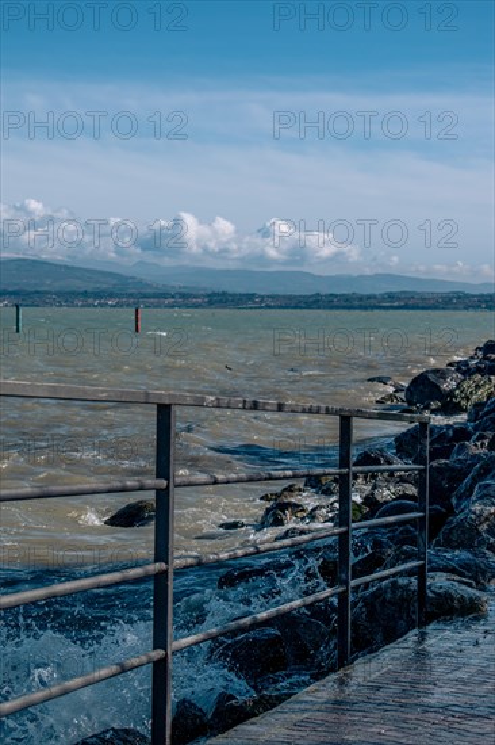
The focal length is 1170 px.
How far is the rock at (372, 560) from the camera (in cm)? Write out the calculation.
Opposite edges: (353, 578), (387, 545)
Real size ≈ 36.0 cm
Size in the image = √((387 - 353)² + (578 - 545)²) = 47 px
Depth = focal length · real size / size in the image = 1170 · 36.0 / 47 = 896.2 cm
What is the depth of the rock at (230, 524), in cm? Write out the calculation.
Opposite edges: (218, 527), (245, 523)
Real size ≈ 35.2 cm
Size in the image = √((245 - 218)² + (527 - 523)²) = 27 px
Depth = focal length · real size / size in the image = 1170 · 35.2 / 27 = 1525.3 cm
